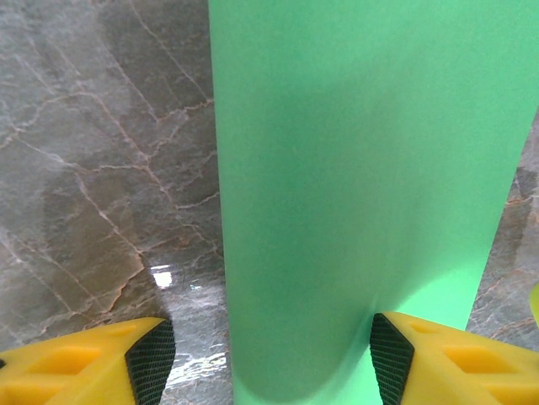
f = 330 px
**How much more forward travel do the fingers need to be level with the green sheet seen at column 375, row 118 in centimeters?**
0.9 cm

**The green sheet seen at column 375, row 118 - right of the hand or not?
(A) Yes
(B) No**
A

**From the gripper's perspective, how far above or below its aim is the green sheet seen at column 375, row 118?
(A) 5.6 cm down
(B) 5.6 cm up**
B

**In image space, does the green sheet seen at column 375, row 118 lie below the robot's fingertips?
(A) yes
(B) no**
B

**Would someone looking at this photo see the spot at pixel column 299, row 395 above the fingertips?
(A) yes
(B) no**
B

